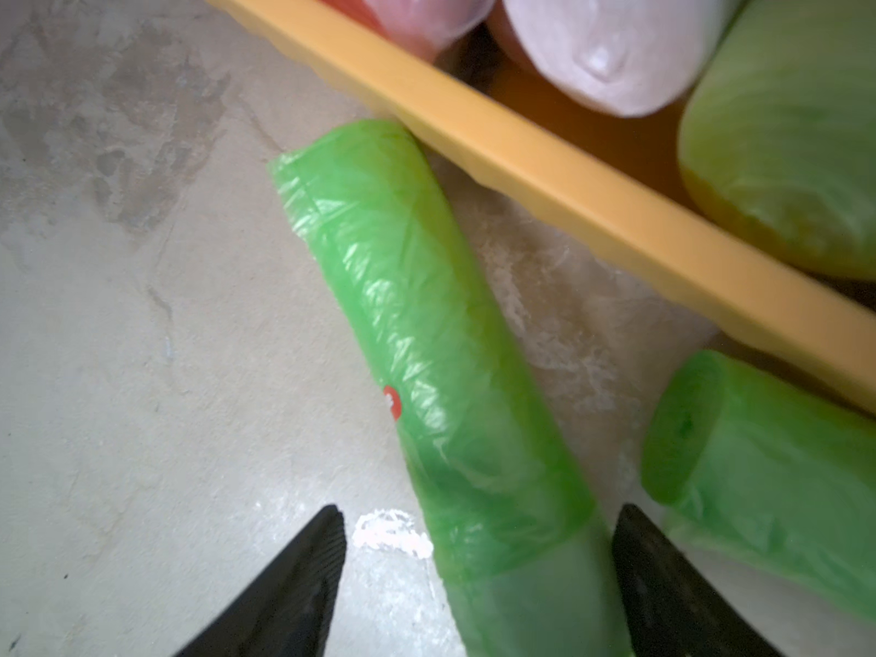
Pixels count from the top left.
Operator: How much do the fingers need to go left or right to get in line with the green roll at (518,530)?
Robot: 0.9 cm right
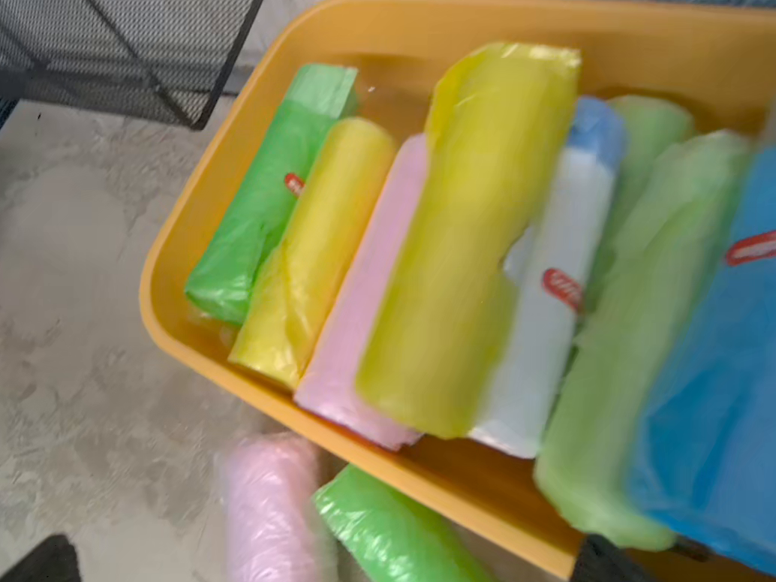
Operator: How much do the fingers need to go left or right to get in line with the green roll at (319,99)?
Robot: 0.4 cm left
